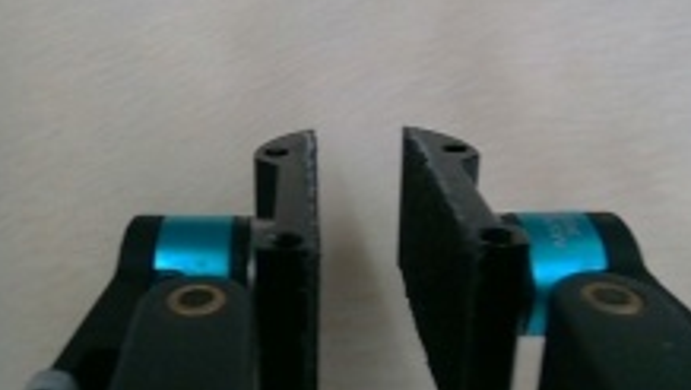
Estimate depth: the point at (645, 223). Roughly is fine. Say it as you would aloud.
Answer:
one hundred forty millimetres
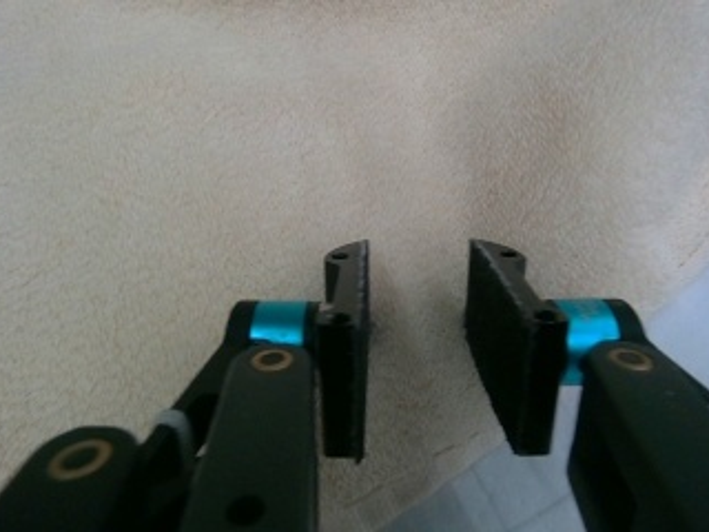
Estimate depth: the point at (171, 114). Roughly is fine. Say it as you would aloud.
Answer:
one hundred fifty-eight millimetres
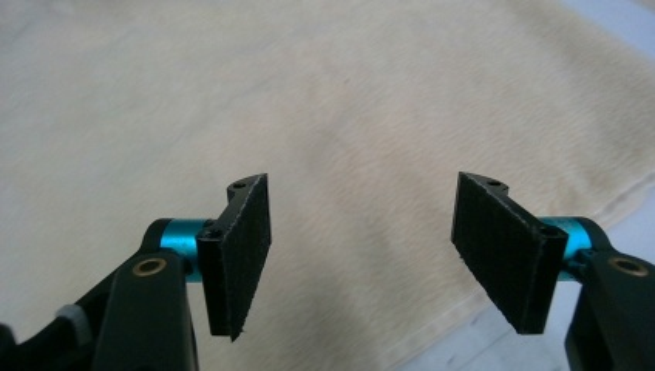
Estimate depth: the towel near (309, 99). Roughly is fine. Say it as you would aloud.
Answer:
two hundred eight millimetres
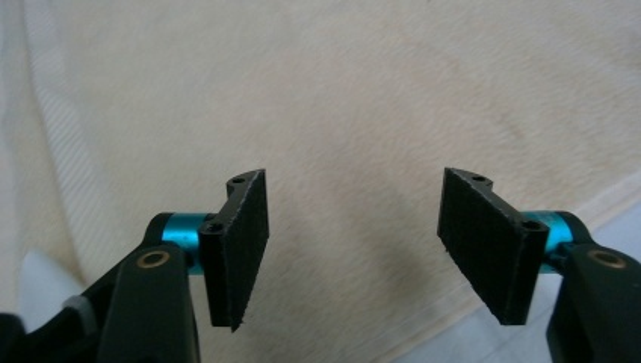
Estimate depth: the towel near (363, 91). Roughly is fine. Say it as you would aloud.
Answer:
one hundred sixty-nine millimetres
